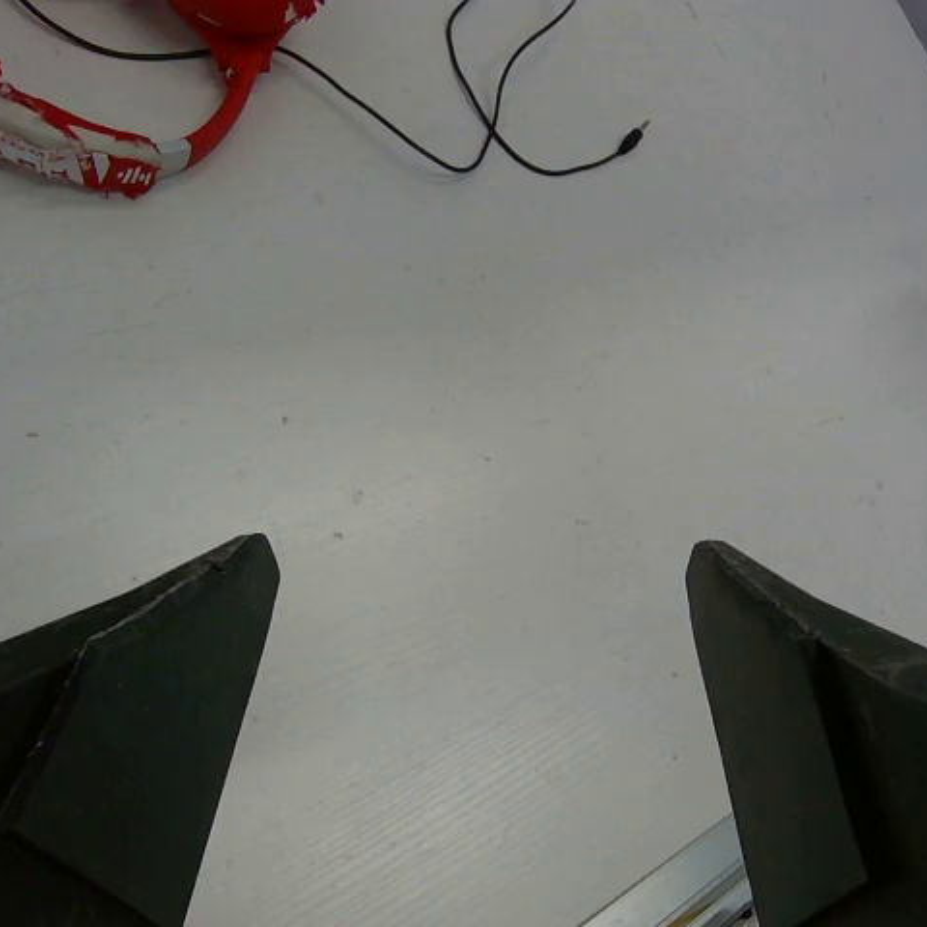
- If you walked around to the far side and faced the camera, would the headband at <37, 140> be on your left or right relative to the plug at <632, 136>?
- right
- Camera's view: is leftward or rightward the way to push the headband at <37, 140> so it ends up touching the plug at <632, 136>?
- rightward
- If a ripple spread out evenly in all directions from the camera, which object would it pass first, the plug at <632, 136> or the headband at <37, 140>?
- the headband
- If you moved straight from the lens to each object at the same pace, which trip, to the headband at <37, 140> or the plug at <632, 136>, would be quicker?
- the headband
